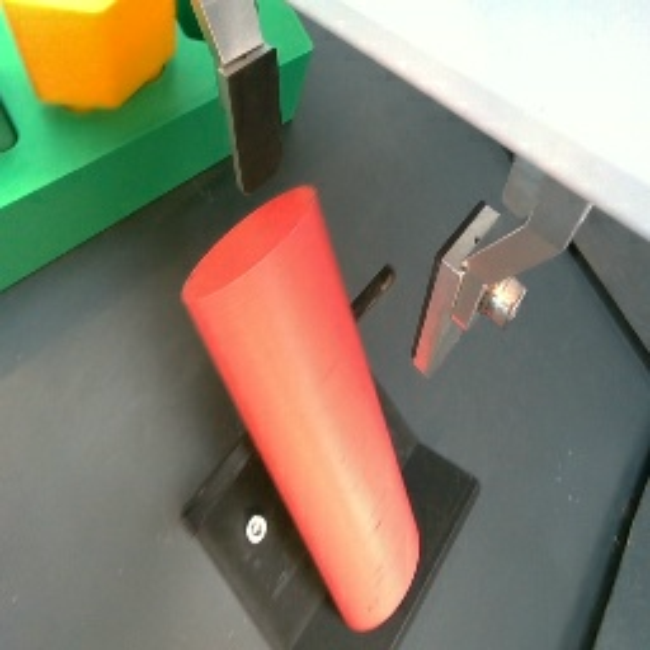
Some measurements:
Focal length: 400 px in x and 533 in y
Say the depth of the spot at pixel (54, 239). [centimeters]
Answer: 19.9
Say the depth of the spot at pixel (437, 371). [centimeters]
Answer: 27.1
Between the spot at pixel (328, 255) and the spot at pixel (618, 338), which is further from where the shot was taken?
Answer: spot at pixel (618, 338)
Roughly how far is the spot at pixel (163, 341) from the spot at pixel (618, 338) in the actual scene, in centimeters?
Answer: 36.2
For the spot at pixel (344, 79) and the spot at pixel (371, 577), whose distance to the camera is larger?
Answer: spot at pixel (344, 79)
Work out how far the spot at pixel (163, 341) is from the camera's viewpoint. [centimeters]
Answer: 22.0
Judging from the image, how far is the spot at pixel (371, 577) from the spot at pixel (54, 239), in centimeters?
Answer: 19.8
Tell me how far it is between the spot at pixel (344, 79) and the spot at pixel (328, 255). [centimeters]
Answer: 20.7
